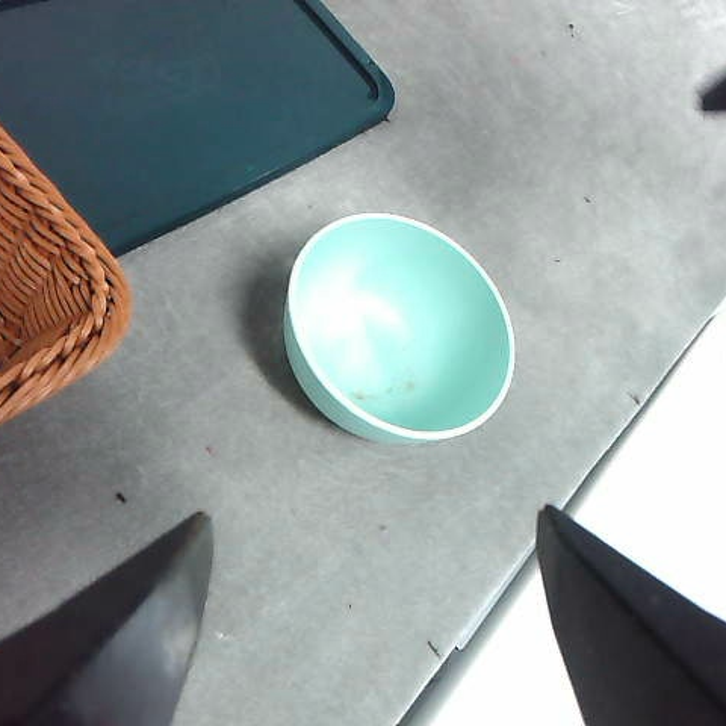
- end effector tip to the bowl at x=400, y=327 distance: 27.6 cm.
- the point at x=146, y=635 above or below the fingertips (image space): Below.
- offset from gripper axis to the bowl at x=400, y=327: Right: 1.2 cm; down: 4.7 cm.
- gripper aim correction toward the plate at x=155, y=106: Left: 12.5 cm; up: 7.1 cm.
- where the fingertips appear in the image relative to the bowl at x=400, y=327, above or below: Below.
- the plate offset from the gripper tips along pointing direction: 30.6 cm.
